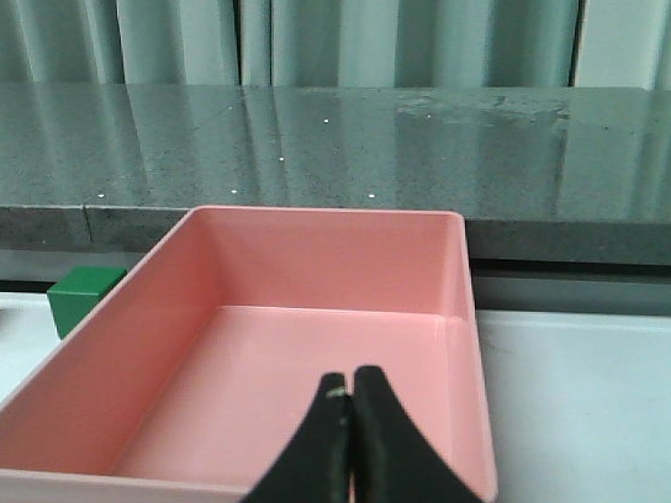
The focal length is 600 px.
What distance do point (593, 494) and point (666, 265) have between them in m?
0.24

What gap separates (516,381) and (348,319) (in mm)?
155

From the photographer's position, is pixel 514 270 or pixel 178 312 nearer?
pixel 178 312

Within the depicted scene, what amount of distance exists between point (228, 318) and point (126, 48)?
0.72m

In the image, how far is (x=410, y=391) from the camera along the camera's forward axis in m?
0.44

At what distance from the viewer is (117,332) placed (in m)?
0.41

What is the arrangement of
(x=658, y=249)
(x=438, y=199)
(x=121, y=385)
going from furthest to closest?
(x=438, y=199) → (x=658, y=249) → (x=121, y=385)

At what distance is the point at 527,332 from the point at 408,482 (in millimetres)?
464

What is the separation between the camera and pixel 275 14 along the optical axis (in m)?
0.98

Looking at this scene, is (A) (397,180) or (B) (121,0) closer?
(A) (397,180)

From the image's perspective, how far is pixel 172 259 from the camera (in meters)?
0.48

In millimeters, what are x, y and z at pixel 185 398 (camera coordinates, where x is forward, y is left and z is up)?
(448, 109, -108)

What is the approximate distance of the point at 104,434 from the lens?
1.269 ft

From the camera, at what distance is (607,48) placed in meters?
0.93

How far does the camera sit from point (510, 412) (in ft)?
1.39

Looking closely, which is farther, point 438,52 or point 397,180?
point 438,52

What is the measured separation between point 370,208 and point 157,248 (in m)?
0.18

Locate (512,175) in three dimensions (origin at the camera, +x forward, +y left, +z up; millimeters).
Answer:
(605, -179, 77)

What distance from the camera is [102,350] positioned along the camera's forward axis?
1.271ft

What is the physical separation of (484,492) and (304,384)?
0.23 meters

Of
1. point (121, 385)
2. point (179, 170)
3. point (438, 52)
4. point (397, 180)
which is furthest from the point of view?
point (438, 52)

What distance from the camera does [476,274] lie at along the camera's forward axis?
1.766 feet

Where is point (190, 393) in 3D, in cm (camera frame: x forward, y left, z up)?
(45.3, 10.7, -10.6)
